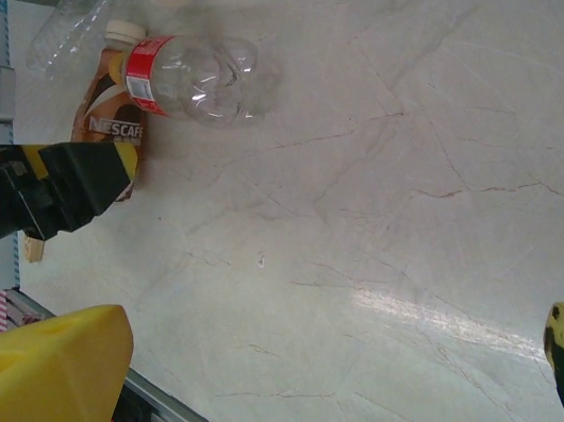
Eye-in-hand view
Question: Keeping the gripper fixed, which way in the image must the brown bottle be moved to line up with it: left or right?
Answer: Right

Question: Would the gripper's fingertips be short of the brown bottle after a 50 cm push forward? Answer yes or no.
Answer: No

